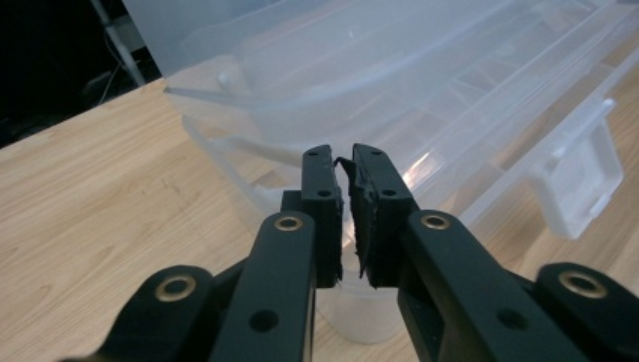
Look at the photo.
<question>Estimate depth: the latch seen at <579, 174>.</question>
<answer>20 cm</answer>
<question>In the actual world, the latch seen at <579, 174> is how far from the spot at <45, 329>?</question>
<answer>37 cm</answer>
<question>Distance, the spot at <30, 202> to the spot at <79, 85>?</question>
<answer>177 cm</answer>
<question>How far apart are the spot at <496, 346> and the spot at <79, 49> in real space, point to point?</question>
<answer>211 cm</answer>
